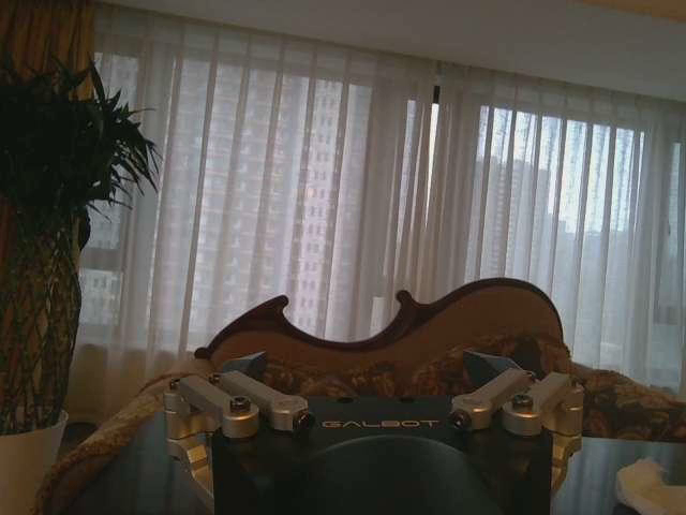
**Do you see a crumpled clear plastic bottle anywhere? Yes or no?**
no

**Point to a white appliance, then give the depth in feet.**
not in this picture

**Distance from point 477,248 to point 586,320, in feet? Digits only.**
2.9

